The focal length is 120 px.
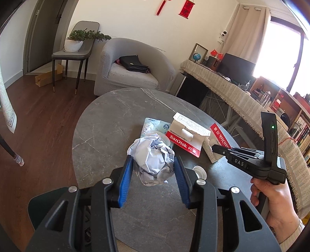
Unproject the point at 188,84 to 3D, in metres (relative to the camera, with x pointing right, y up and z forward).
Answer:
(0.456, 0.560, 1.536)

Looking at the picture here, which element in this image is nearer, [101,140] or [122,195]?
[122,195]

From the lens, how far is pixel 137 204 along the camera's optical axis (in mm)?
121

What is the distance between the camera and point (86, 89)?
4.001 feet

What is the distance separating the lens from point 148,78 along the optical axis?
41.75 inches

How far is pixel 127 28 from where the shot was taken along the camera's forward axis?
3.579 feet

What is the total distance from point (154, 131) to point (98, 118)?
0.11 m

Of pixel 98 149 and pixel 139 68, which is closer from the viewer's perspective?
pixel 98 149

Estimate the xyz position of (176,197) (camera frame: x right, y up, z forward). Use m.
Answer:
(0.031, -0.100, 0.147)

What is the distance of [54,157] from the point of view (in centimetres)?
52.2

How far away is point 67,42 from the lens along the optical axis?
74.5 cm

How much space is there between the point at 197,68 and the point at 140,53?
0.72 meters

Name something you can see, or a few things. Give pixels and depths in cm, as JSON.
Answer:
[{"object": "crumpled white paper ball", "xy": [152, 157], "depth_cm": 11.0}, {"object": "round grey marble table", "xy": [115, 120], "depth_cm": 22.2}]

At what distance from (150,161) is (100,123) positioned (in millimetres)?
136

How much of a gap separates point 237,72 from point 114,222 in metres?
1.75

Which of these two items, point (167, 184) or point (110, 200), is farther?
point (167, 184)

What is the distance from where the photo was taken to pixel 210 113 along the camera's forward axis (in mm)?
1617

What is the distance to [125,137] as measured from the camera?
0.20 m
